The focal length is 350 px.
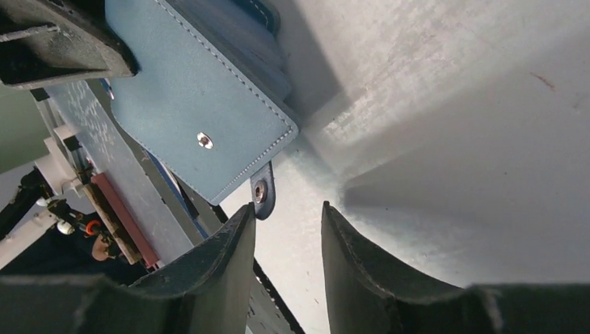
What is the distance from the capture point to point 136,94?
160 mm

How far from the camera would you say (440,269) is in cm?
12.5

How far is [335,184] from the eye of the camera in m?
0.147

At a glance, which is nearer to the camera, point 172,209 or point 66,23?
point 66,23

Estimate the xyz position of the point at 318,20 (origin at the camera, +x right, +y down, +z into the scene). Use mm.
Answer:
(7, -46, 111)

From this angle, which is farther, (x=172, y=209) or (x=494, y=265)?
(x=172, y=209)

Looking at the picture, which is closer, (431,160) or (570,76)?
(570,76)

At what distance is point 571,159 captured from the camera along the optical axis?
3.05 inches

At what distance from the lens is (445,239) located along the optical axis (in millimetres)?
116

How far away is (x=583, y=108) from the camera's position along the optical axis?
0.235 feet

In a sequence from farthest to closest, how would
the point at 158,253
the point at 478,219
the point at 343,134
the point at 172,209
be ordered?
the point at 158,253 → the point at 172,209 → the point at 343,134 → the point at 478,219

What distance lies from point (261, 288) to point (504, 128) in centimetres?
24.4

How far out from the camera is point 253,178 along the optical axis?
15.1 centimetres

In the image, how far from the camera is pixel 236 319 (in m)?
0.090

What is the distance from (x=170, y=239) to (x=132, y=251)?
0.215 metres

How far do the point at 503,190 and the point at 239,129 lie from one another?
0.090 meters

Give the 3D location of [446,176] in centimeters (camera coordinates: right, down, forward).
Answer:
(4.5, 0.3, 10.4)

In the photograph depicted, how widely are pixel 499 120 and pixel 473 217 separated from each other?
0.033m

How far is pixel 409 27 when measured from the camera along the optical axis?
90 millimetres

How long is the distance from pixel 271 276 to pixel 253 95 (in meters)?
0.175

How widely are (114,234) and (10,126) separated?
147.7cm

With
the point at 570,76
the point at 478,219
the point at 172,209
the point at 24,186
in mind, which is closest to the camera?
the point at 570,76

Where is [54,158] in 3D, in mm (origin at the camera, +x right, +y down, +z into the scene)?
(-649, -24, 924)
